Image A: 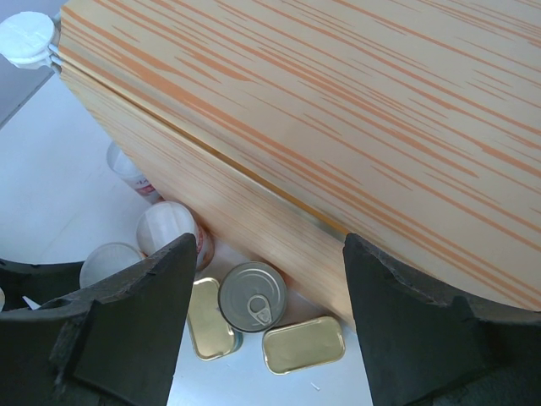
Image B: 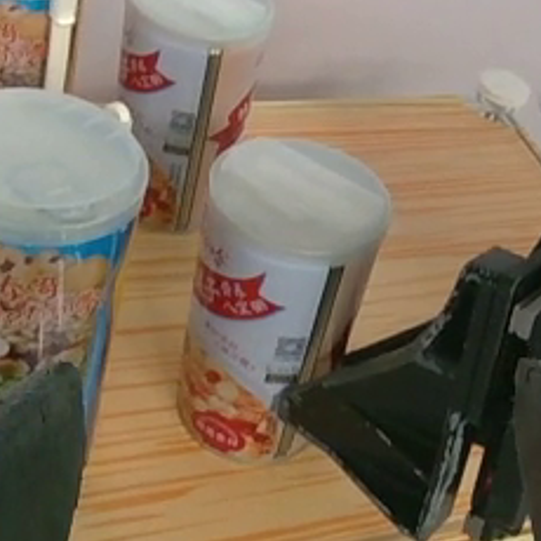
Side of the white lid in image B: left.
